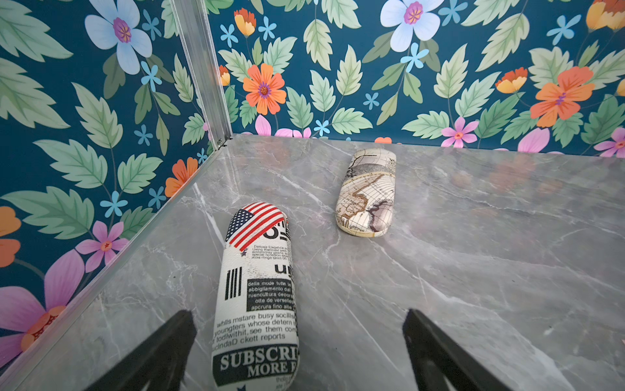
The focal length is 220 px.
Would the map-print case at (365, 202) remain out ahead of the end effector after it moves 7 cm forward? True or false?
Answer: True.
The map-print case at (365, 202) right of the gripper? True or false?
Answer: True.
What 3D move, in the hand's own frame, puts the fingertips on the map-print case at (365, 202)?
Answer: 6.8 cm to the right; 2.4 cm down; 14.4 cm forward.
